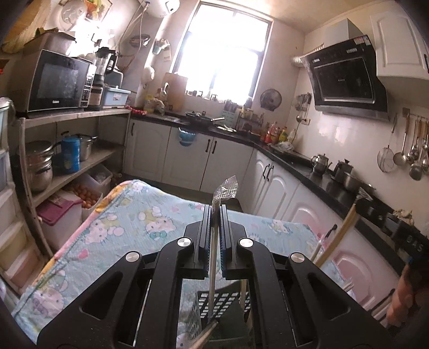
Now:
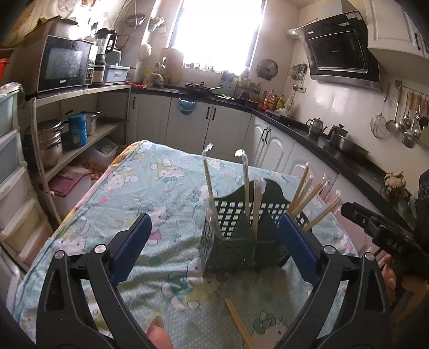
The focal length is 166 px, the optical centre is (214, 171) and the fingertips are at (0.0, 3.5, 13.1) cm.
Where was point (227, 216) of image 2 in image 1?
[217, 304]
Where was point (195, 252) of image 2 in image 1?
[182, 327]
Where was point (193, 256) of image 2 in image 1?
[179, 332]
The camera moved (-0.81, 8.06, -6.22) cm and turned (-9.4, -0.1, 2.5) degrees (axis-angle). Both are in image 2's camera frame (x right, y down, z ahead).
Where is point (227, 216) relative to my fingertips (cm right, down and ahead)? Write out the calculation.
Same point in image 1: (217, 304)
Lens distortion: too large to triangulate
Estimated depth ~ 27.5 cm
Right of the camera ~ 2.3 cm
Down from the camera ~ 7.7 cm
From the fingertips = (right, down, depth) - fingertips = (2.3, 7.7, 27.5) - (0.0, 3.5, 13.1) = (2.3, 4.2, 14.4) cm
Is that point where the fingertips would close? no
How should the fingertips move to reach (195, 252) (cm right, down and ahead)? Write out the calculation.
Same point in image 1: (182, 327)
Lens distortion: too large to triangulate
Estimated depth ~ 28.5 cm
Right of the camera ~ -3.5 cm
Down from the camera ~ 15.4 cm
From the fingertips = (right, down, depth) - fingertips = (-3.5, 15.4, 28.5) - (0.0, 3.5, 13.1) = (-3.5, 11.9, 15.4) cm
Is that point where the fingertips would close? no
